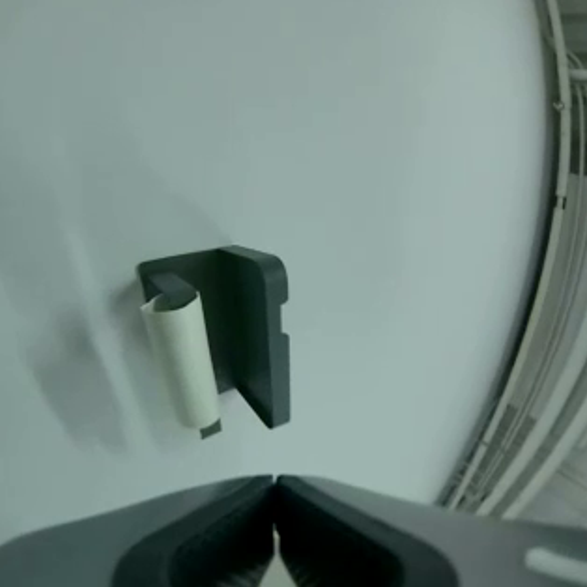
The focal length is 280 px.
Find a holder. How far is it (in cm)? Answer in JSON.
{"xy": [251, 333], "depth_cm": 25.0}
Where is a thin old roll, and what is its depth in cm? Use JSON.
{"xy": [184, 357], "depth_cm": 18.5}
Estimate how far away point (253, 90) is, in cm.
21.0
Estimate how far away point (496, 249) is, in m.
0.45
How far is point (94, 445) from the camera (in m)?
0.27
